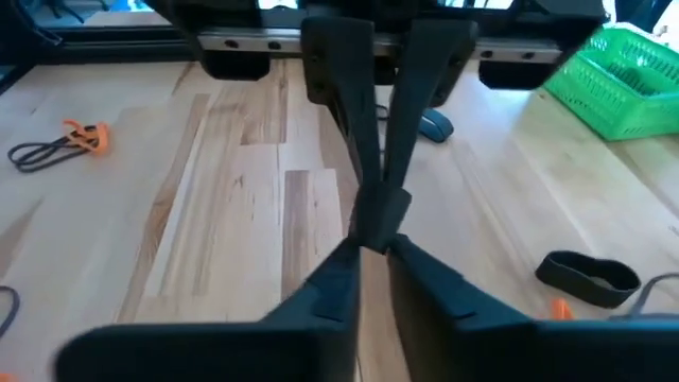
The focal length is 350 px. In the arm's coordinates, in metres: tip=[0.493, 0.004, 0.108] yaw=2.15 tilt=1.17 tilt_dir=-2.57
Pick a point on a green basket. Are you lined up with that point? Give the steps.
Green basket: pixel (613, 84)
Spot straight below the gripper: (363, 376)
Offset right in the picture ≈ 0.235 m
Offset up in the picture ≈ 0.229 m
Picture right, in the arm's axes = (cos(yaw), sin(yaw)) = (cos(2.15), sin(2.15)) = (-0.547, 0.837)
Picture up, in the arm's axes = (-sin(yaw), cos(yaw)) = (-0.837, -0.547)
Move = offset right × picture right + offset up × picture up = 0.235 × (-0.547, 0.837) + 0.229 × (-0.837, -0.547) = (-0.320, 0.071) m
New position = tip + move = (0.493, 0.004) + (-0.320, 0.071) = (0.173, 0.075) m
Length of the move = √((-0.320)² + 0.071²) = 0.328 m
Lined up (within 0.02 m)? 0.328 ≥ 0.02, so no
